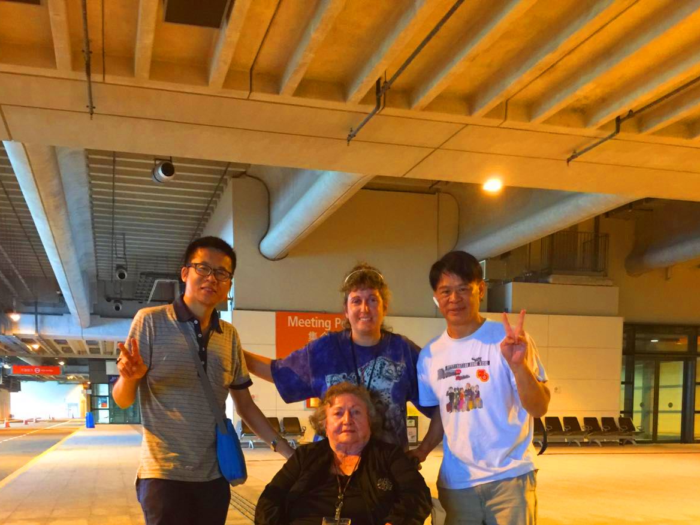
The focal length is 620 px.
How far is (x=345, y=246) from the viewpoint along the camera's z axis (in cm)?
1285

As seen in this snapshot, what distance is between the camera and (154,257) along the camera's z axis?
16.7 meters

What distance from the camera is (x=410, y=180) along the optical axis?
13.1 m

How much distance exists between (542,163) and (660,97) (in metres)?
1.30

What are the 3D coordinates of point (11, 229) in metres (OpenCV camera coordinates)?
(-7.38, -0.71, 13.54)

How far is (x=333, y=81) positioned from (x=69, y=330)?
18180mm

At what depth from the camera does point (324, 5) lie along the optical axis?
3793 mm

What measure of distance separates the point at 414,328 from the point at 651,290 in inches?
257

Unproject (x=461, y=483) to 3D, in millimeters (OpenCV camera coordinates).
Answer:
(381, 757, 2128)

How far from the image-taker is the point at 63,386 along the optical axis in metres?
57.0

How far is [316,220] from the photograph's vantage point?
931 centimetres

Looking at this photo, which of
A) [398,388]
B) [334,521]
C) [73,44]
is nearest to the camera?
[334,521]

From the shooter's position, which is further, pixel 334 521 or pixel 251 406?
pixel 251 406

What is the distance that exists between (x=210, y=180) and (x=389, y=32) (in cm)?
772

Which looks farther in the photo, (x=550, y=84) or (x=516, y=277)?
(x=516, y=277)

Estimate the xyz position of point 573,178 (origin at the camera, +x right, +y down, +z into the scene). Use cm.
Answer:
(236, -88, 656)

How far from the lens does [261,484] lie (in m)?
7.08

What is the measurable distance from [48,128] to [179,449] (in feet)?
13.5

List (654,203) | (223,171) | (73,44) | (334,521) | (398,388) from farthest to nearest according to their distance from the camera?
(654,203) → (223,171) → (73,44) → (398,388) → (334,521)

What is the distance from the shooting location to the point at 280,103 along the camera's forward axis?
5.05 meters

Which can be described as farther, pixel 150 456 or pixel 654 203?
pixel 654 203

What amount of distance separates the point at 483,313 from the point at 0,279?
1406 centimetres

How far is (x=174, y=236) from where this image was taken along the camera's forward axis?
14700 mm
